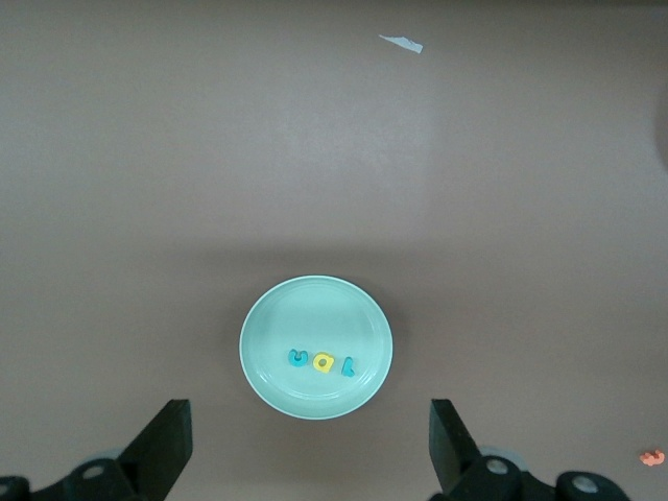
From the viewpoint of this photo, the spot at column 224, row 470 is 580 millimetres away.
From the viewpoint of this photo, the spot at column 304, row 354 is 543 millimetres away.
From the viewpoint of this photo, the spot at column 402, row 19 is 483 millimetres away.
From the viewpoint of this photo, the spot at column 424, row 321 is 548 millimetres away.
From the viewpoint of this photo, the spot at column 629, row 453 is 592 millimetres away.
